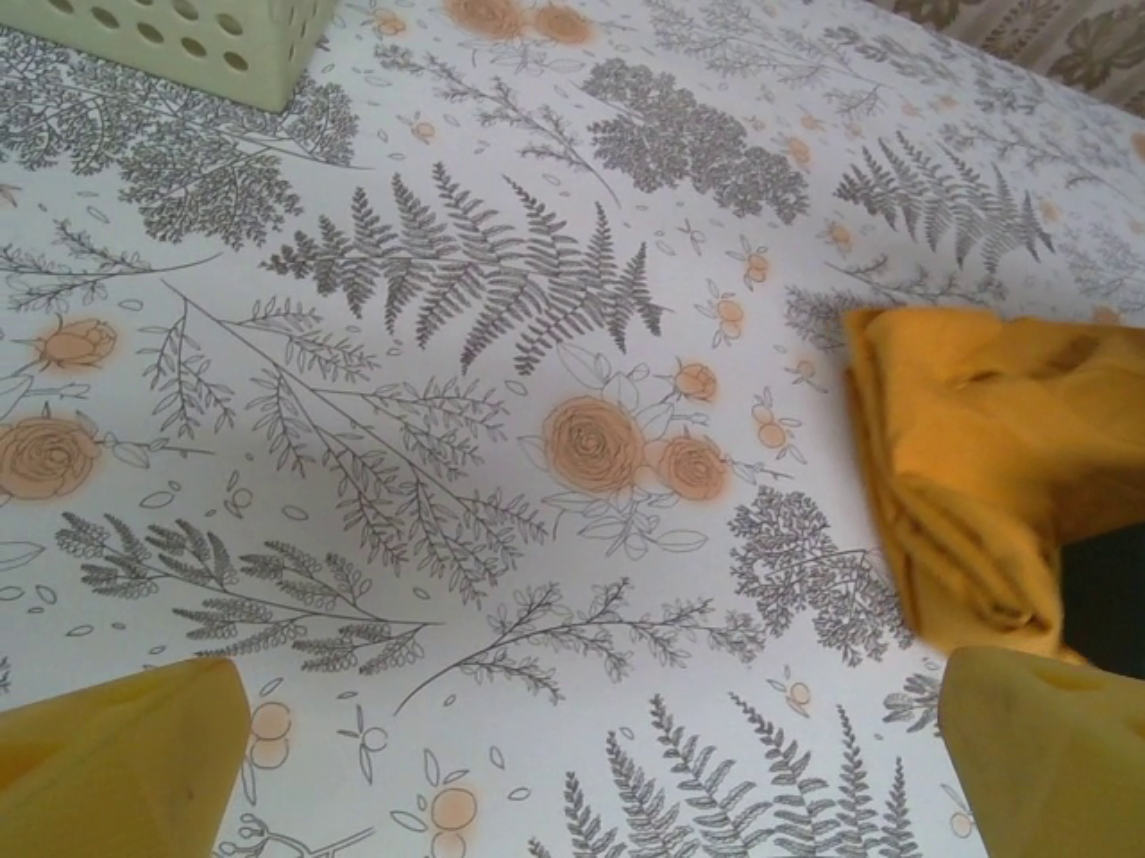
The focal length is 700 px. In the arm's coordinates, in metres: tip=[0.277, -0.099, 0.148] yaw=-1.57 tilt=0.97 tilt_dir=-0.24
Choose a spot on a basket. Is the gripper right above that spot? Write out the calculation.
Basket: at (244, 52)
Spot straight below the gripper: (443, 744)
Gap right in the picture ≈ -0.098 m
Gap up in the picture ≈ 0.229 m
Picture right, in the arm's axes = (cos(yaw), sin(yaw)) = (cos(-1.57), sin(-1.57)) = (0.001, -1.000)
Picture up, in the arm's axes = (-sin(yaw), cos(yaw)) = (1.000, 0.001)
Move = gap right × picture right + gap up × picture up = -0.098 × (0.001, -1.000) + 0.229 × (1.000, 0.001) = (0.229, 0.098) m
Goal = tip + move = (0.277, -0.099) + (0.229, 0.098) = (0.506, -0.001) m
Length of the move = √(0.229² + 0.098²) = 0.249 m
Lined up (within 0.02 m)? 0.249 ≥ 0.02, so no
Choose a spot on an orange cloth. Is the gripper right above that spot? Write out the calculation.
Orange cloth: at (999, 429)
Spot straight below the gripper: (443, 744)
Gap right in the picture ≈ 0.221 m
Gap up in the picture ≈ 0.123 m
Picture right, in the arm's axes = (cos(yaw), sin(yaw)) = (cos(-1.57), sin(-1.57)) = (0.001, -1.000)
Picture up, in the arm's axes = (-sin(yaw), cos(yaw)) = (1.000, 0.001)
Move = gap right × picture right + gap up × picture up = 0.221 × (0.001, -1.000) + 0.123 × (1.000, 0.001) = (0.123, -0.221) m
Goal = tip + move = (0.277, -0.099) + (0.123, -0.221) = (0.400, -0.320) m
Length of the move = √(0.123² + (-0.221)²) = 0.253 m
Lined up (within 0.02 m)? 0.253 ≥ 0.02, so no
